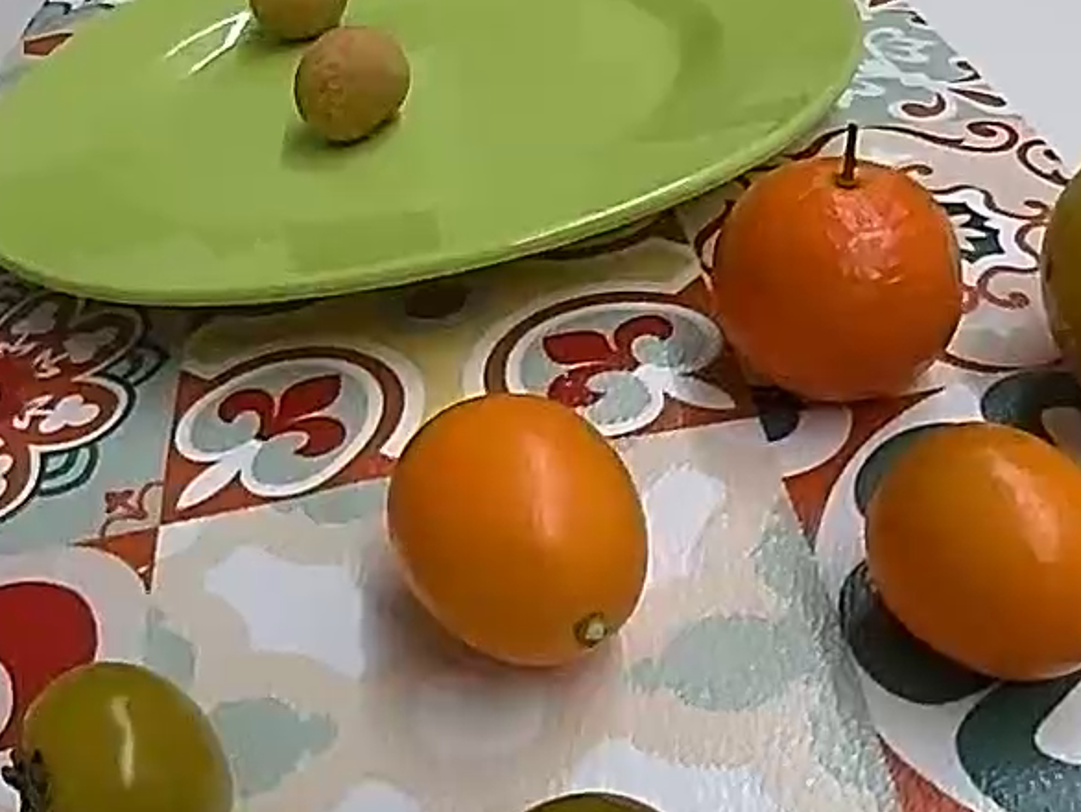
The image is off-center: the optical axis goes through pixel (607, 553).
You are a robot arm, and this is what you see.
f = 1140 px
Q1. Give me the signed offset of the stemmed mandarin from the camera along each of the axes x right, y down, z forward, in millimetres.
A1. [35, -43, 162]

